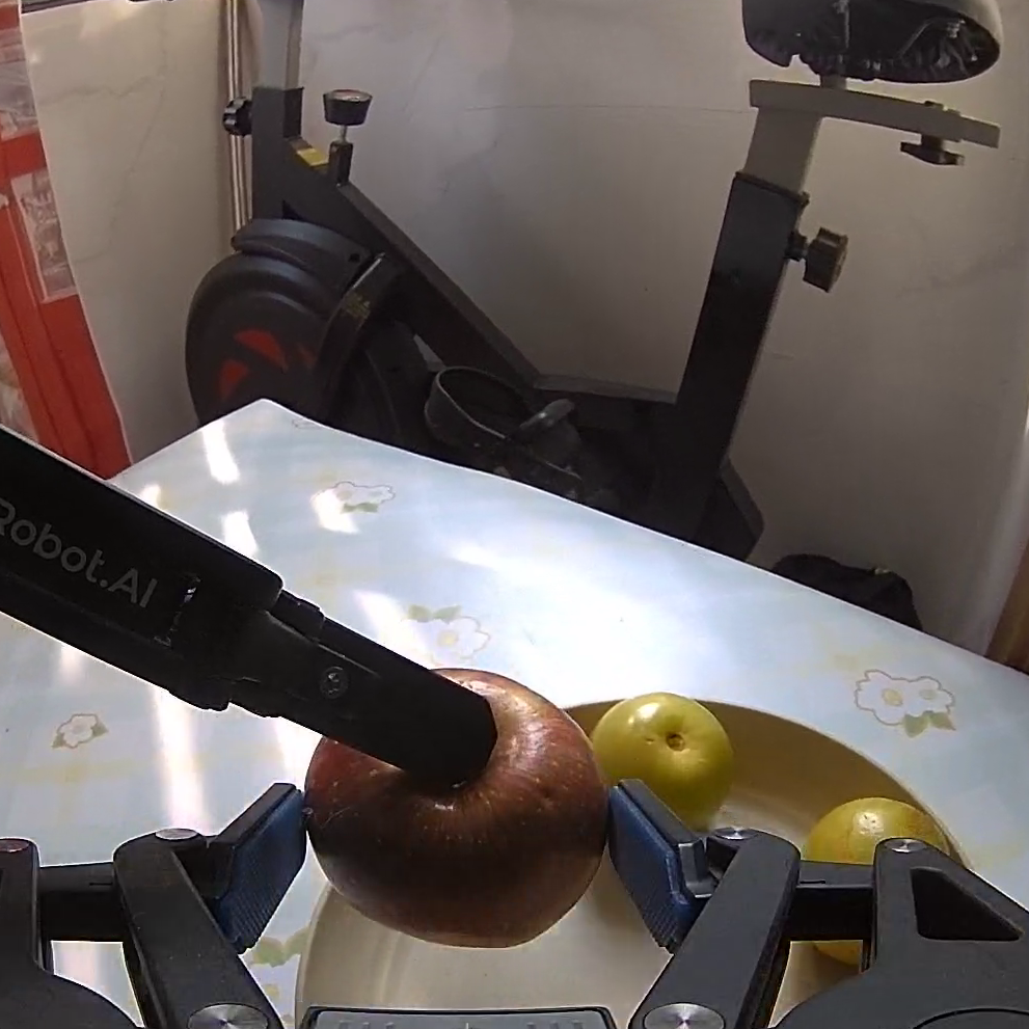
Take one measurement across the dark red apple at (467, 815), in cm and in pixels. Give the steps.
Real size: about 5.2 cm
Endpoints: (337, 890), (590, 745)
Size in pixels = sqrt((590 - 337)^2 + (890 - 745)^2) = 292 px
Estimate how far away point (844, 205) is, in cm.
71.8
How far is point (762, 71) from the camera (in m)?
0.672
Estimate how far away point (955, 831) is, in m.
0.227
